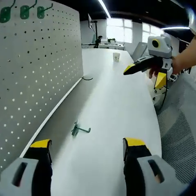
Along the camera's viewing axis, the white table at (118,106) is 29.3 cm out.
Along the camera's viewing axis, the single green hook at (76,129) is 21.7 cm out.
Along the camera's viewing axis, the small paper cup at (116,57) is 72.6 cm out.
Along the camera's viewing axis, the white pegboard at (24,81) is 13.3 cm out.
Along the camera's viewing axis, the spot at (106,66) is 62.9 cm out.
Along the camera's viewing axis, the spot at (147,90) is 38.2 cm out.
